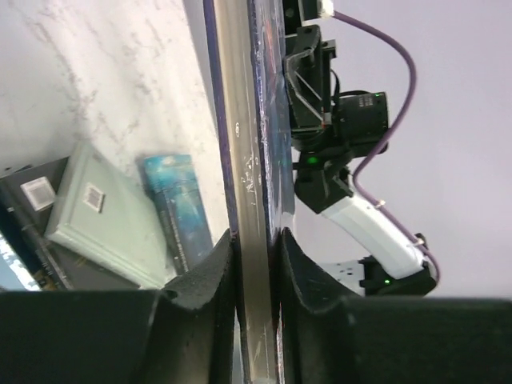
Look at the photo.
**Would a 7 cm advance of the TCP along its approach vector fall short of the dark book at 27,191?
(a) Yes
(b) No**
a

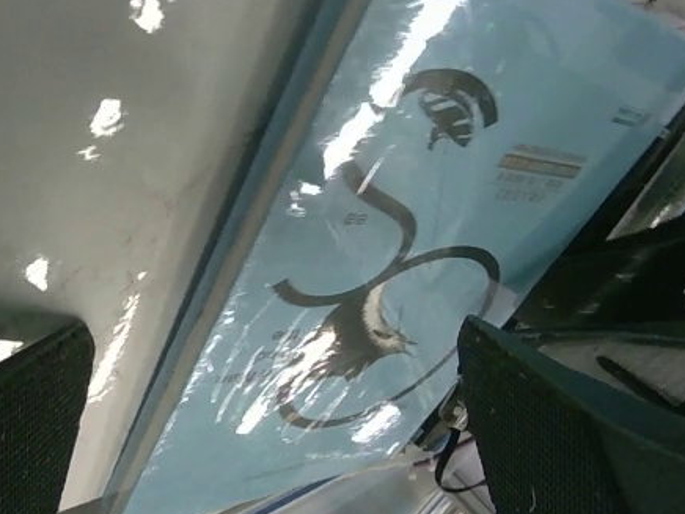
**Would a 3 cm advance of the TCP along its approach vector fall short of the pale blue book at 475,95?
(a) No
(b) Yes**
b

